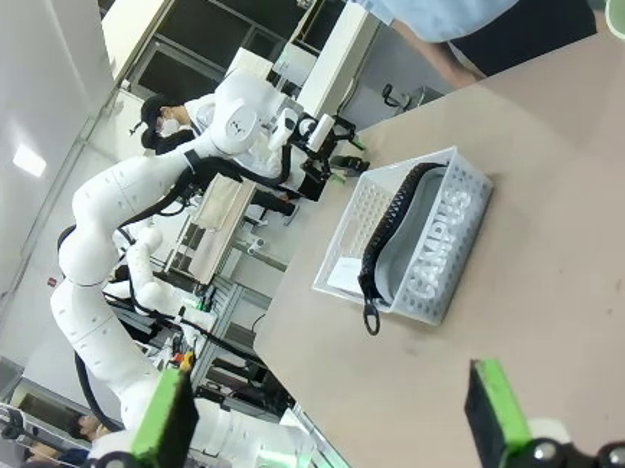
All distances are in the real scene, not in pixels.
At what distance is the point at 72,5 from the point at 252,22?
234.3 centimetres

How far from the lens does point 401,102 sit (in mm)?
2335

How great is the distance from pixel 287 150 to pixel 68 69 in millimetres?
4130

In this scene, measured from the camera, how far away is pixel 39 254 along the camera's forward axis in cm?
508.9

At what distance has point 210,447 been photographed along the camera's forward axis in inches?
39.05

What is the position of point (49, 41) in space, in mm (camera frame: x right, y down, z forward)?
(-2140, -1560, 3633)

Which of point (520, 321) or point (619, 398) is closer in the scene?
point (619, 398)

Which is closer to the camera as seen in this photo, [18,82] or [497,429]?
[497,429]

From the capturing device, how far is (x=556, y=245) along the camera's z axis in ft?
1.534

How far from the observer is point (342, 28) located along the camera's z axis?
2276mm

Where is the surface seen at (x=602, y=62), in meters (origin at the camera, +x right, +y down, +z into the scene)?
(0.331, -0.192, 0.503)

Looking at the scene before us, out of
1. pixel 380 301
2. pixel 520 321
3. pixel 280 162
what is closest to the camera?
pixel 520 321

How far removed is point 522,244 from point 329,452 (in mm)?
617

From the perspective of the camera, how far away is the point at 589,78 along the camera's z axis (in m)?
0.515

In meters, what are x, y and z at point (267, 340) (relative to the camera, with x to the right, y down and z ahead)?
(-0.103, 0.244, 1.161)

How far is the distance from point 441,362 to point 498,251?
0.140m

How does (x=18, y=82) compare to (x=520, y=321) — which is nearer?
(x=520, y=321)

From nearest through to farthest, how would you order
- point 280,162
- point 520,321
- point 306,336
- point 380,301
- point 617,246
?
point 617,246
point 520,321
point 380,301
point 306,336
point 280,162

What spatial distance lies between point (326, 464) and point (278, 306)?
40.9 cm

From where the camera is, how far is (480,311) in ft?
1.759

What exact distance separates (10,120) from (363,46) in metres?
3.072

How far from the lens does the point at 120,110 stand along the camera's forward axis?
5.528 metres

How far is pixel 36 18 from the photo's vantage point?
126.60 inches
